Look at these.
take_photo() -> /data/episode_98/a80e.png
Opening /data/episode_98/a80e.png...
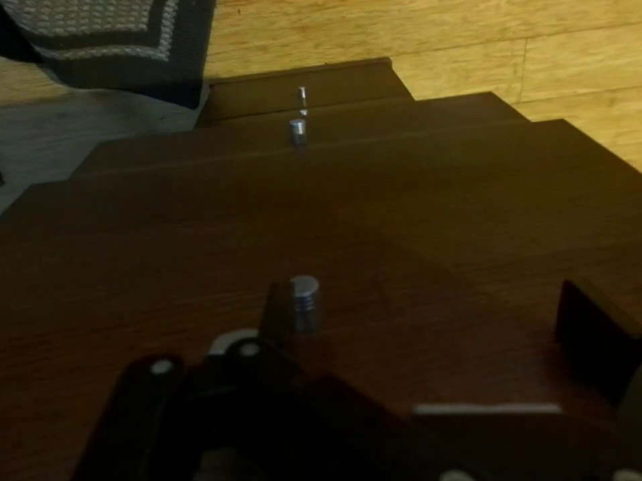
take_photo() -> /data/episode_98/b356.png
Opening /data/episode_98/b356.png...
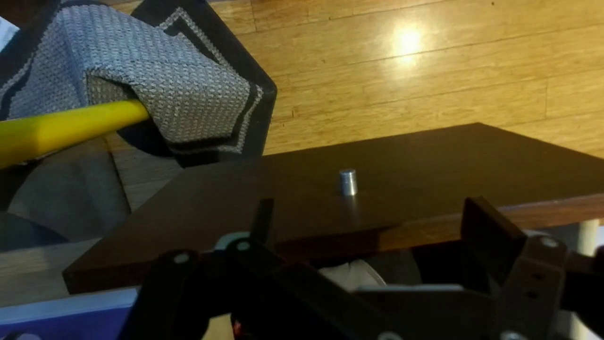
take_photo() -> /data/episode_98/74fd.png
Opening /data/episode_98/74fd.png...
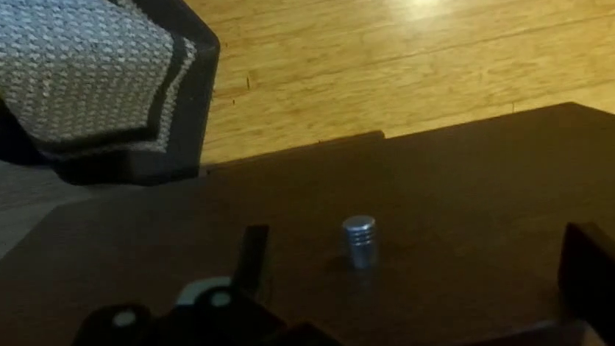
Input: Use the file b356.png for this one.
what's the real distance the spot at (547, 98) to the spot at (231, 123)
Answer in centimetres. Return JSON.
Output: {"estimate_cm": 103.6}
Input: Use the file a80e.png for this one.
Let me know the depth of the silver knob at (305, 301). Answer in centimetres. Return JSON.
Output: {"estimate_cm": 18.9}
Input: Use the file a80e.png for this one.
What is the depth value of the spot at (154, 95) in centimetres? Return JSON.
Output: {"estimate_cm": 106.6}
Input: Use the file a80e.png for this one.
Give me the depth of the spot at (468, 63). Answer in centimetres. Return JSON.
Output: {"estimate_cm": 103.2}
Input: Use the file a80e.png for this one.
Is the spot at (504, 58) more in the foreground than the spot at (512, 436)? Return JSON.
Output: {"estimate": false}
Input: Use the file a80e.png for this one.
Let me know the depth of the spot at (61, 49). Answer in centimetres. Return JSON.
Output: {"estimate_cm": 87.9}
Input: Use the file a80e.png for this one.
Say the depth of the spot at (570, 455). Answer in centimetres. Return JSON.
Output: {"estimate_cm": 8.3}
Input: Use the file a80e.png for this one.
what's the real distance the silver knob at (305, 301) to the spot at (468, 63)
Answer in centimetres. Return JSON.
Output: {"estimate_cm": 98.5}
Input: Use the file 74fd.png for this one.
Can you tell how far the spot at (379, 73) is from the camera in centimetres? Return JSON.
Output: {"estimate_cm": 110.4}
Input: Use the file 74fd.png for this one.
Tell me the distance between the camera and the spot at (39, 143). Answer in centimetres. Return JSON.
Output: {"estimate_cm": 93.4}
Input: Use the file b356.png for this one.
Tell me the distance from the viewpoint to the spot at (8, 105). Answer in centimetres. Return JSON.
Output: {"estimate_cm": 109.5}
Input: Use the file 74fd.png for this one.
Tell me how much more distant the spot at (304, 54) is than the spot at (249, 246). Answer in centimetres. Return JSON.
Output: {"estimate_cm": 93.7}
